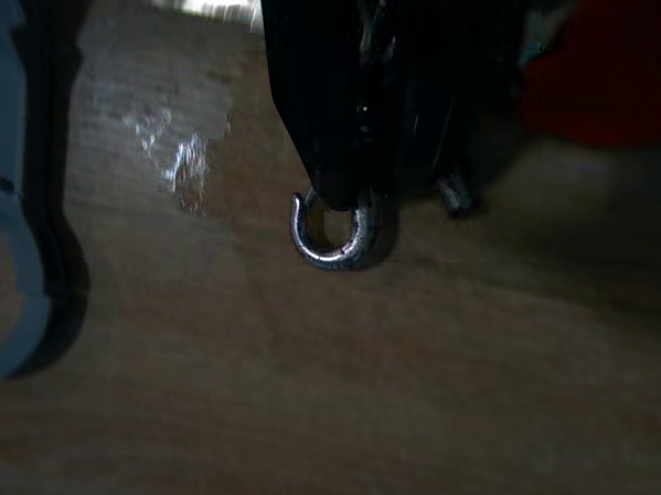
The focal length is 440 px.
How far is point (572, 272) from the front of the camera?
11.6cm

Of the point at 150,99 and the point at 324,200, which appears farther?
the point at 150,99

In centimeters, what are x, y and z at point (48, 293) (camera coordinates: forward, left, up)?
(13.1, 8.6, -1.4)

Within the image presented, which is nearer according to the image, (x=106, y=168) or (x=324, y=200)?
(x=324, y=200)

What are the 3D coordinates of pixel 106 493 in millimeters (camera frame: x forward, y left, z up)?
(148, 78, -85)

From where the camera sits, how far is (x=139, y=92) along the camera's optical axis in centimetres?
12.6

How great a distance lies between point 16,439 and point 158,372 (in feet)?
0.210

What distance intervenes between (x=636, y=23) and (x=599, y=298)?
6.6 cm

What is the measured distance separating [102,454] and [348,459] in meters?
0.085

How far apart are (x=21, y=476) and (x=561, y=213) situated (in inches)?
7.80

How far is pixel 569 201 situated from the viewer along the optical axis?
0.113 metres

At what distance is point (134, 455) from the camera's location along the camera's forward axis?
144mm

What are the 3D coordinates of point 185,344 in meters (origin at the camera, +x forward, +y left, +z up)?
(0.136, 0.045, -0.030)

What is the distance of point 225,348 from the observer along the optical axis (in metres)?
0.134

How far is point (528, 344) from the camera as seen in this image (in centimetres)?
12.0

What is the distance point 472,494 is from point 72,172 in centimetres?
15.6

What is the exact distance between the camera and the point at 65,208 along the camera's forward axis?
136 mm

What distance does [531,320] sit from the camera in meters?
0.119

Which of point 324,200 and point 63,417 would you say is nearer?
point 324,200

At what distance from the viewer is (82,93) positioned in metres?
0.130
